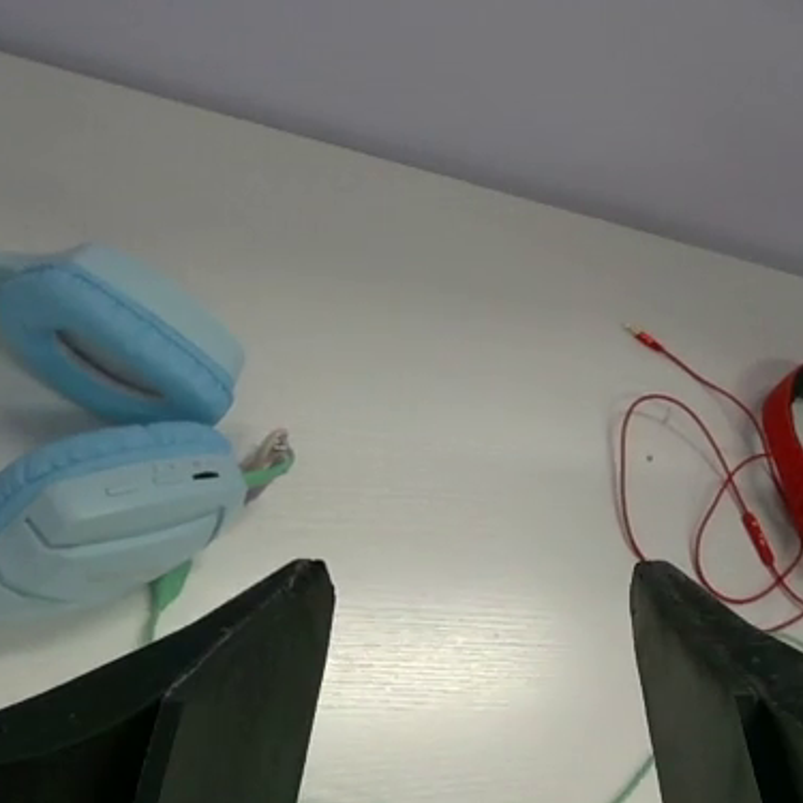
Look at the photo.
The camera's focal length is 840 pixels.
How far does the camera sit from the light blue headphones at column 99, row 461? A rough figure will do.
Roughly 35 centimetres.

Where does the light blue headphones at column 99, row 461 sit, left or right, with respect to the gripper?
For the light blue headphones at column 99, row 461, it's left.

